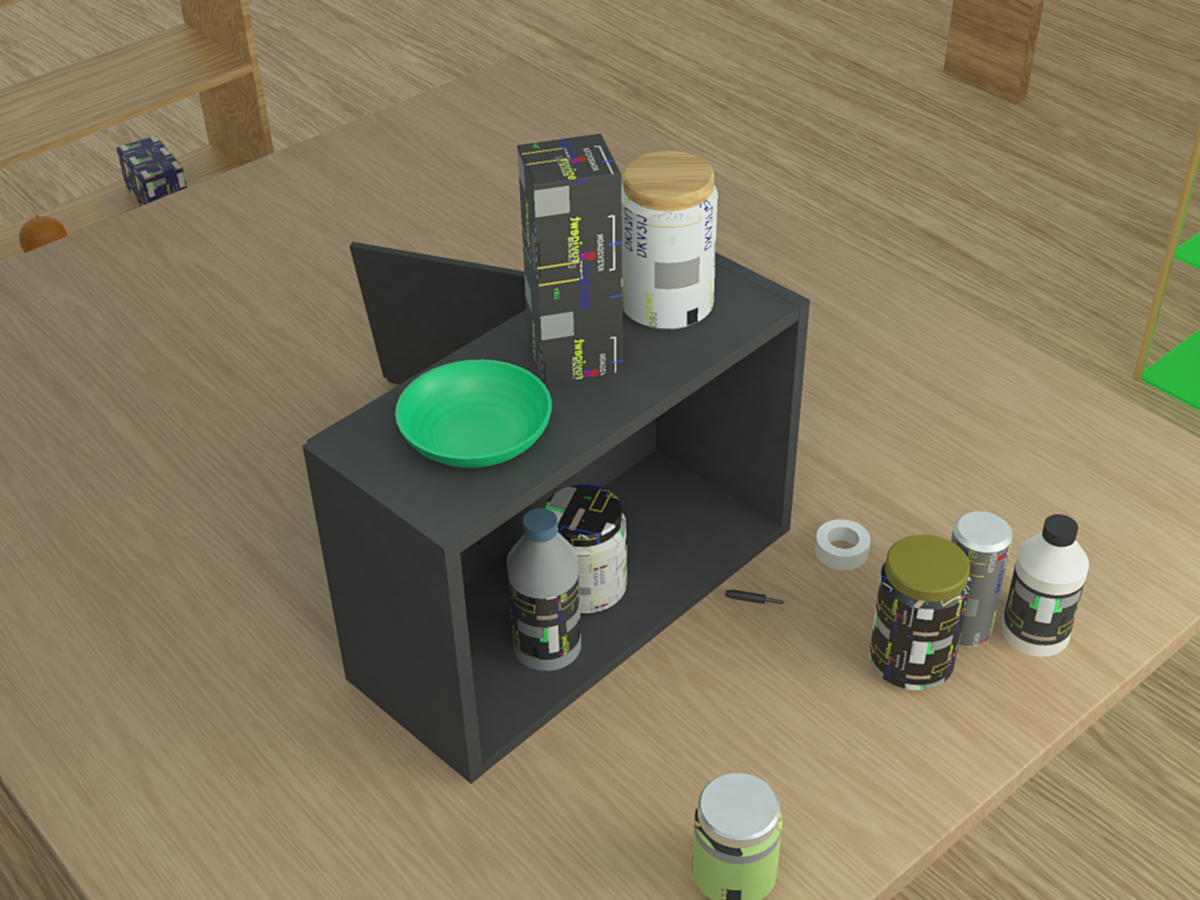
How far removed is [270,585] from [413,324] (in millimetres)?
333

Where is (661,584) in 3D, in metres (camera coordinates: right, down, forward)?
(0.060, 0.132, 1.539)

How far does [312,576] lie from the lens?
5.170ft

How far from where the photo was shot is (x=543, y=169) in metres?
1.227

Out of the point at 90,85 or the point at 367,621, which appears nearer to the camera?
the point at 367,621

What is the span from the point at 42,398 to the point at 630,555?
0.727 metres

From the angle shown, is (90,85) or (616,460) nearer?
(616,460)

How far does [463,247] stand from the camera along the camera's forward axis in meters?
2.020

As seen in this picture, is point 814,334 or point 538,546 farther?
point 814,334

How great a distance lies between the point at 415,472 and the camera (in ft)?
4.122

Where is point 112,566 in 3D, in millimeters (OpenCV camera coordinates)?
(-494, 118, 1591)

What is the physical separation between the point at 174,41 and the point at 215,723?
4.670 feet

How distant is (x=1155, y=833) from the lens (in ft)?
7.026

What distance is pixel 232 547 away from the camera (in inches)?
63.36

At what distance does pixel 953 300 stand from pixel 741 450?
1.626 metres

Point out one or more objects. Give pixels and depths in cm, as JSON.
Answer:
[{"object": "bottle", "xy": [544, 594], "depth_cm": 139.1}, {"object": "jar", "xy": [919, 612], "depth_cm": 137.8}]

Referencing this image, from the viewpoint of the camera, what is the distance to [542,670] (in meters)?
1.458

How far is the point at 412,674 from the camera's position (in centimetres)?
135.3
